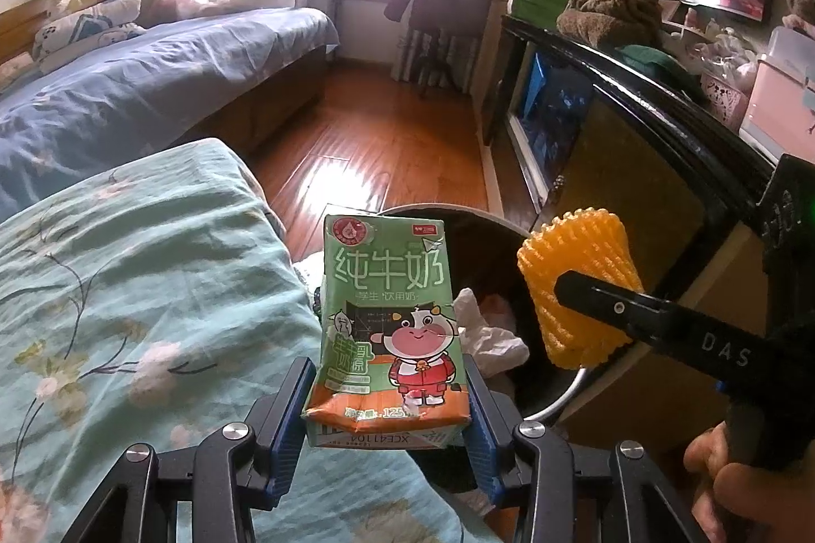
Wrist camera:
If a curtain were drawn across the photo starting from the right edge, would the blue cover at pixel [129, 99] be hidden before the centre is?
No
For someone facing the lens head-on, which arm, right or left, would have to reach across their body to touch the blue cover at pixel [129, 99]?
Left
